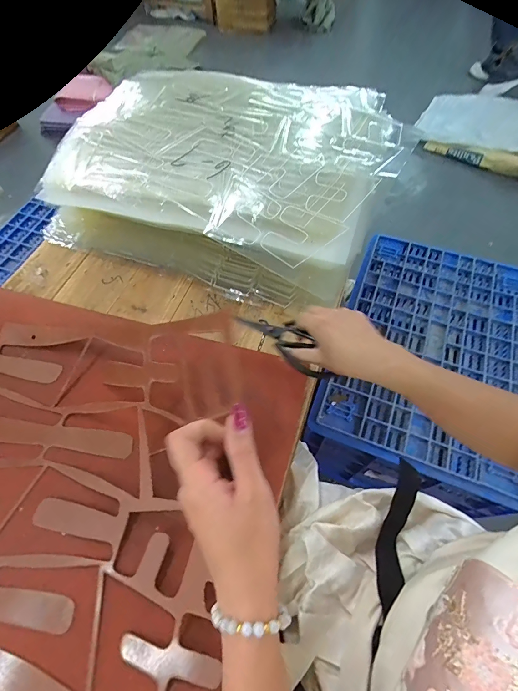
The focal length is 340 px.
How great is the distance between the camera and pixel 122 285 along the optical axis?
1.978 feet

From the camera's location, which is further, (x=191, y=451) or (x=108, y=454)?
(x=108, y=454)

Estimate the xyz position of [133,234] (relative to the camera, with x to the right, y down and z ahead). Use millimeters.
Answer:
(-237, -210, 638)

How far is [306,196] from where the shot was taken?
1.762ft

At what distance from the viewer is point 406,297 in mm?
914

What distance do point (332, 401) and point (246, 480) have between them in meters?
0.566

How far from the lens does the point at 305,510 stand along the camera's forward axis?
1.537 ft

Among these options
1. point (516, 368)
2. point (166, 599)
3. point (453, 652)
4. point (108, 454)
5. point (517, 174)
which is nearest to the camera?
point (453, 652)

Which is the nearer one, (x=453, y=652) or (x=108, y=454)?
(x=453, y=652)

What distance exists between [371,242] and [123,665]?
98.7 centimetres

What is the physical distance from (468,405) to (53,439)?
1.707ft

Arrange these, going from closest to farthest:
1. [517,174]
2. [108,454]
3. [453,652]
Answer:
1. [453,652]
2. [108,454]
3. [517,174]

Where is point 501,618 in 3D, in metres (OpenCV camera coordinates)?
(0.152, 0.171, 0.212)

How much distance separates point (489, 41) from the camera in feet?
3.912

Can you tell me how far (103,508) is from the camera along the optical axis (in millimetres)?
414

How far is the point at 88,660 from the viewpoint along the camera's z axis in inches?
13.90

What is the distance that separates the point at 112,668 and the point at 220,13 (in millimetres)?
2874

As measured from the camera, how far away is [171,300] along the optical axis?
1.905 ft

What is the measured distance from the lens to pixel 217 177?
54.9 cm

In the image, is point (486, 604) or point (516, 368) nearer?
point (486, 604)

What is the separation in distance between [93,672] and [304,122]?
809 mm

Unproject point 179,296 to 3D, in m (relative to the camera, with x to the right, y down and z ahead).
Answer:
(-0.138, -0.086, 0.585)

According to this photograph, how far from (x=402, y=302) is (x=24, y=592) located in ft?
3.029
